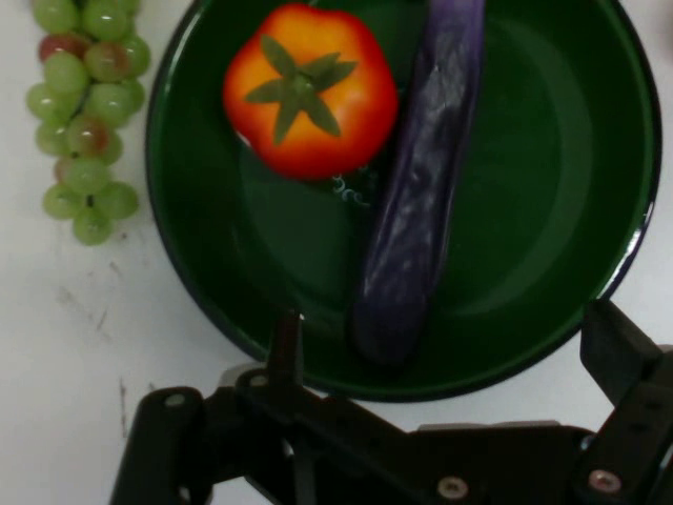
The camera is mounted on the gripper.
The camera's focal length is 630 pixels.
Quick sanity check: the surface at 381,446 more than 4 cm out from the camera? yes
